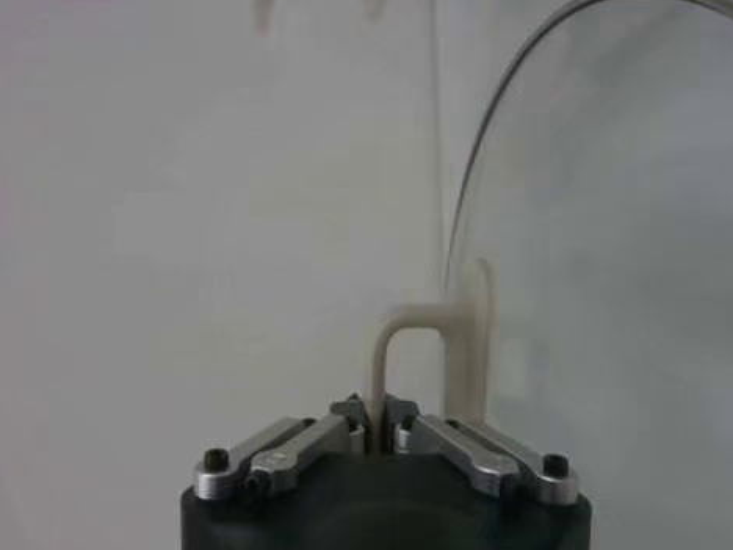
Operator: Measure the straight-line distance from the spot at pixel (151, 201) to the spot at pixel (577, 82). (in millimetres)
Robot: The real-world distance between the spot at pixel (151, 201) and the spot at pixel (577, 82) is approximately 439 millimetres.
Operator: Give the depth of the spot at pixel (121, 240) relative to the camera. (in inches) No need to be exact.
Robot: The spot at pixel (121, 240) is at a depth of 22 inches.
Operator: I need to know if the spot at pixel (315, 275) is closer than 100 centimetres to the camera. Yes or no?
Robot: yes
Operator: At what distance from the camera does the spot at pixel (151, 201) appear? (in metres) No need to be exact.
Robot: Measured from the camera, the spot at pixel (151, 201) is 0.56 metres away.
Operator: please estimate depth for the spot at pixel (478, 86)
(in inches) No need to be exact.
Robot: The distance between the lens and the spot at pixel (478, 86) is 19 inches.
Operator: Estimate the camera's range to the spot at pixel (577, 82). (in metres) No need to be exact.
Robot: The z-distance from the camera to the spot at pixel (577, 82) is 0.33 metres.
